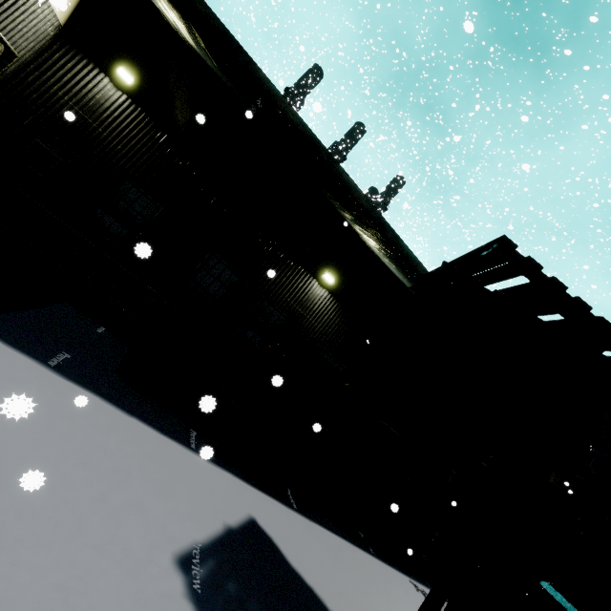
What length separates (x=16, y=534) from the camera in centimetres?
230

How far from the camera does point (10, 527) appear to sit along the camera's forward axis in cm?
232

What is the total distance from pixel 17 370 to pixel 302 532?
202 inches

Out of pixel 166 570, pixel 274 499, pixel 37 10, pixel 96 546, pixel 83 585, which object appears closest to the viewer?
pixel 83 585

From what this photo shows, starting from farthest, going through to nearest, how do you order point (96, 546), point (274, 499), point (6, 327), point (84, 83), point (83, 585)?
point (84, 83)
point (274, 499)
point (6, 327)
point (96, 546)
point (83, 585)

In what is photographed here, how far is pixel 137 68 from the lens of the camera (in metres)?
9.48

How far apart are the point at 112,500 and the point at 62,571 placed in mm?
889

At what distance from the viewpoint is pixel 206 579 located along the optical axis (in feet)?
10.4

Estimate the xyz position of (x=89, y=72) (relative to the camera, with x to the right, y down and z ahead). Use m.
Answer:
(-6.42, -6.93, 9.07)

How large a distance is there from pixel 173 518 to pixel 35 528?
1468 mm

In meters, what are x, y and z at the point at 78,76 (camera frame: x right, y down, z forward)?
(-6.67, -6.73, 8.99)

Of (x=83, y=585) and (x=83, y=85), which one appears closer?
(x=83, y=585)

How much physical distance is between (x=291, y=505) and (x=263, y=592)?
272 cm

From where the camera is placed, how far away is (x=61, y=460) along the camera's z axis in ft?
10.4

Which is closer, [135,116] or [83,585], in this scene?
[83,585]

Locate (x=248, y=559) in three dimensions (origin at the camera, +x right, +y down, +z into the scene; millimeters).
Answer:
(-721, 3227, 3875)

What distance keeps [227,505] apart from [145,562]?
6.19ft

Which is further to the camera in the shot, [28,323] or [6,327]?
[28,323]

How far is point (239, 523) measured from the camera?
4.41 metres

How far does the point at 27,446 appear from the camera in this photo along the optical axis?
3.02 metres

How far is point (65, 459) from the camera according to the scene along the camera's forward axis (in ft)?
10.5

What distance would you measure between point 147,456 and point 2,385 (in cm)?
189

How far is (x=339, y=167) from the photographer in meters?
5.64
